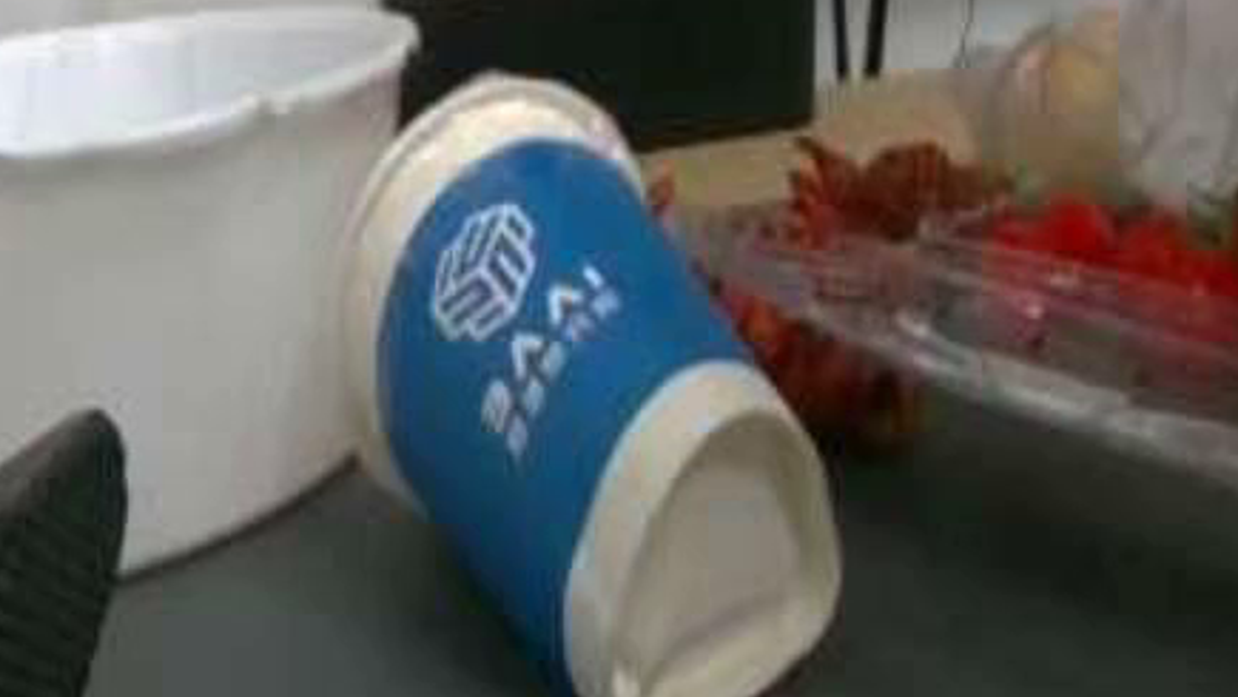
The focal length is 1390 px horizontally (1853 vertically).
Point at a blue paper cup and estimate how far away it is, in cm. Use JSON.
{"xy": [596, 431], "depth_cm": 26.3}
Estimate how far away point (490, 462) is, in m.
0.282
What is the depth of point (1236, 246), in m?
0.395
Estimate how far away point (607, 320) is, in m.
0.274
